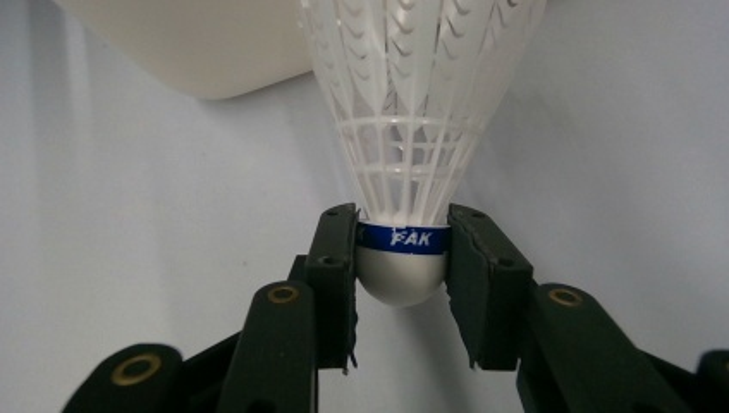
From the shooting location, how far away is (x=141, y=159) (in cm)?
16.3

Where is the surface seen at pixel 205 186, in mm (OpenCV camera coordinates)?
(-65, -8, 154)

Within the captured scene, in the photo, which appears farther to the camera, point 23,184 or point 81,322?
point 23,184

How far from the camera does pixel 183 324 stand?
14.0 cm

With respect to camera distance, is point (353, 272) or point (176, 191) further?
point (176, 191)

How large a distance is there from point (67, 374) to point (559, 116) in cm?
21.0

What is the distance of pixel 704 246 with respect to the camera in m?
0.119

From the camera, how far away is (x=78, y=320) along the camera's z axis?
0.147m

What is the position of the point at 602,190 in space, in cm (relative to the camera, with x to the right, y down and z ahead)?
(8.3, -0.6, 12.9)

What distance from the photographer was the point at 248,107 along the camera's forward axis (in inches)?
6.32

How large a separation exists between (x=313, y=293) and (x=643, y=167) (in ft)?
0.410

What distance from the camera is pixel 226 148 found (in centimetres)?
15.7

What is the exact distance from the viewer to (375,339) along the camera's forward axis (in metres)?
0.127

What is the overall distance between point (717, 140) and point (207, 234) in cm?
18.7

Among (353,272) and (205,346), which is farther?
(205,346)

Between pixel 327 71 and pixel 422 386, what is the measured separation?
0.329ft

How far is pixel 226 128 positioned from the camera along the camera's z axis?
0.524 ft
